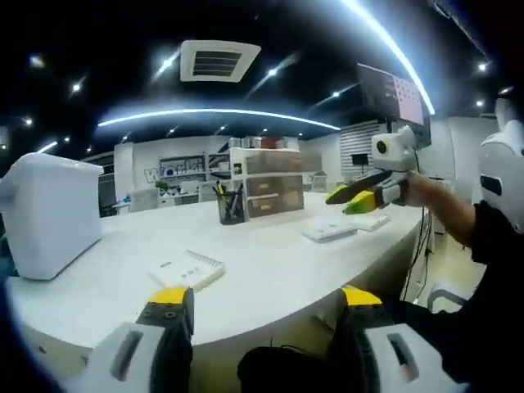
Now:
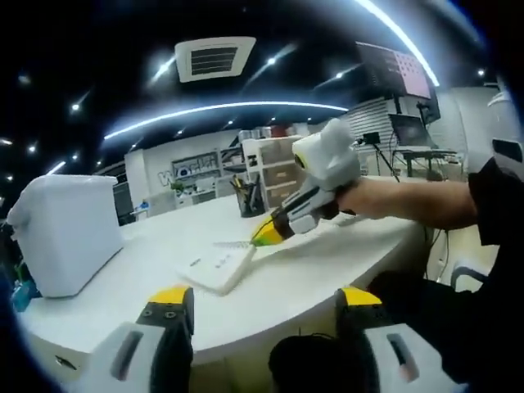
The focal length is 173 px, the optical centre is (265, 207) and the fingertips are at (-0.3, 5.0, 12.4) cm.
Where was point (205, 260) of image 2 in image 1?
[180, 262]
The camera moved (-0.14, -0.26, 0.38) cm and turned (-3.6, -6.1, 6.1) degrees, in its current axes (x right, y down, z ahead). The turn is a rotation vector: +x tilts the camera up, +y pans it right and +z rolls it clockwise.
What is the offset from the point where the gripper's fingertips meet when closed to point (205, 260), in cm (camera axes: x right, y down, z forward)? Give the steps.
Match in image 1: (180, 262)
Lens distortion: too large to triangulate
Estimated depth ≈ 25.3 cm
Right of the camera ≈ -9.4 cm
Down from the camera ≈ 8.3 cm
From the fingertips = (right, down, depth) - fingertips = (-9.4, 8.3, 25.3) - (-0.3, 5.0, 12.4) = (-9.1, 3.3, 12.9) cm
Between the fingers? no
